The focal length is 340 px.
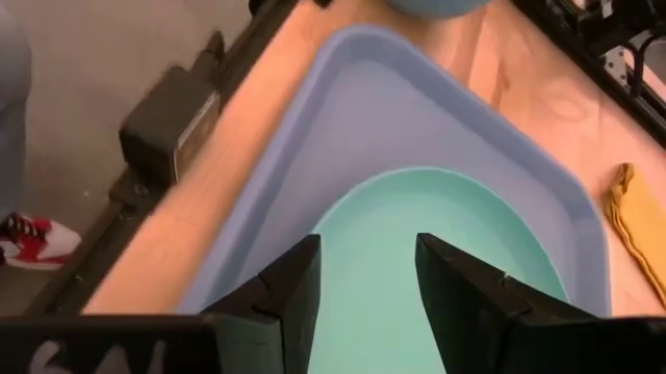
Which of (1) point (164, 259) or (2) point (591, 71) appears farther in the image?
(2) point (591, 71)

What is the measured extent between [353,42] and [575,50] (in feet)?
1.28

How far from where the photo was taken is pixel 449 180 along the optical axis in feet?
0.83

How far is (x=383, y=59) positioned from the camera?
29.5 cm

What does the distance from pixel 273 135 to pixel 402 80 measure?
142mm

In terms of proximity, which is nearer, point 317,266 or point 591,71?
point 317,266

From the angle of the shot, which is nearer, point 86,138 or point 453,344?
point 453,344

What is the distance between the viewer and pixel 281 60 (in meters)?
0.25

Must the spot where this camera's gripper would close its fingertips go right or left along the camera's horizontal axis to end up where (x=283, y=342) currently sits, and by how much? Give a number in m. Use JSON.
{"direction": "left", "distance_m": 0.020}

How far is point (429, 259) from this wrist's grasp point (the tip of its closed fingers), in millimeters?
24

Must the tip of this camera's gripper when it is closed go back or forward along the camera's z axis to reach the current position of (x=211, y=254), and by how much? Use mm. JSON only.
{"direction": "forward", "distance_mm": 62}

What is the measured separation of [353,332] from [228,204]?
11.5 centimetres

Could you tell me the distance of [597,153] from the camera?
1.442ft

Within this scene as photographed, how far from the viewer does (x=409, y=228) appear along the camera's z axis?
0.26 metres

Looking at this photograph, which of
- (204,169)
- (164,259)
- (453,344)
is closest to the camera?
(453,344)

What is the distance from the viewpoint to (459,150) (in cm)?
31.3

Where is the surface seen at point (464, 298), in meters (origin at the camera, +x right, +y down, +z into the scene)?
(0.028, 0.024, 0.072)

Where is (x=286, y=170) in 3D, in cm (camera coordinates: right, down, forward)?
(-3.3, -1.2, 22.5)

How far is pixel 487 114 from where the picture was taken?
0.32 meters

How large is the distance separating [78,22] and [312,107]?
1131 mm

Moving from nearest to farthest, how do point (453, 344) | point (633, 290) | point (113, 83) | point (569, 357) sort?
point (569, 357) < point (453, 344) < point (633, 290) < point (113, 83)

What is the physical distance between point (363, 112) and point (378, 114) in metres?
0.01

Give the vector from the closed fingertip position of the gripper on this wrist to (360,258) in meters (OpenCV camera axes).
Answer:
(0.007, 0.030, 0.126)

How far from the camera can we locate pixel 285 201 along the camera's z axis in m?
0.22

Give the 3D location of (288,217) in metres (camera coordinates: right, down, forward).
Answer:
(-0.030, 0.019, 0.218)

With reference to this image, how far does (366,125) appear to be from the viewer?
0.889 ft

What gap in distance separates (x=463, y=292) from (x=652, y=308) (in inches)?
19.31
